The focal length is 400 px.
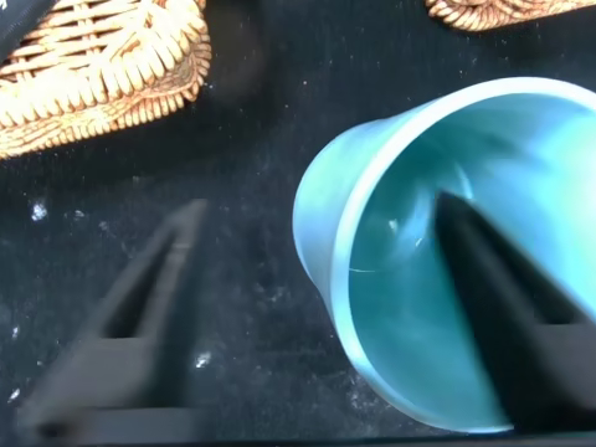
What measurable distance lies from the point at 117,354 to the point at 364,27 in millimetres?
155

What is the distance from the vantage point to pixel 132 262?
0.17 m

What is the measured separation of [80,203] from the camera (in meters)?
0.16

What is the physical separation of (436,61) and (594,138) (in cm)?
9.5

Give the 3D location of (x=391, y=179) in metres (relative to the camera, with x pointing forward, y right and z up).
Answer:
(0.171, 0.040, 0.019)

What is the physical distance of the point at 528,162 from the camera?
0.12 metres

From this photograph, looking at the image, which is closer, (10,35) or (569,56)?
(10,35)

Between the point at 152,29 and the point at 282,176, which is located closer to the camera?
the point at 152,29

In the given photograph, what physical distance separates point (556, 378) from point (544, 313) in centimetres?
1.7

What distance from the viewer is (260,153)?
16.8 centimetres

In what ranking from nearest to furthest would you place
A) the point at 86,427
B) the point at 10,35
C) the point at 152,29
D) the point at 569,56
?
the point at 86,427 < the point at 152,29 < the point at 10,35 < the point at 569,56

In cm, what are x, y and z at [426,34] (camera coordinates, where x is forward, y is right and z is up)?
(17.3, 5.5, 8.2)

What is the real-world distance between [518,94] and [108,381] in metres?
0.10

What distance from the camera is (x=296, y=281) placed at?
17.8 cm

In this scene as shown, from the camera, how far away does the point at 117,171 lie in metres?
0.16

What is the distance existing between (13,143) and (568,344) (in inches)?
6.67

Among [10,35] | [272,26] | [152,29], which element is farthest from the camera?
[272,26]

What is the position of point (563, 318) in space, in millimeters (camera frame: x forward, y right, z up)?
(82, 53, -19)

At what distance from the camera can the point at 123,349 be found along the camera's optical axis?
7.7 centimetres

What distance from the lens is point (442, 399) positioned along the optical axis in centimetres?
9.6

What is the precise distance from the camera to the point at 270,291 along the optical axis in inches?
6.95

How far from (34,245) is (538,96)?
0.18m
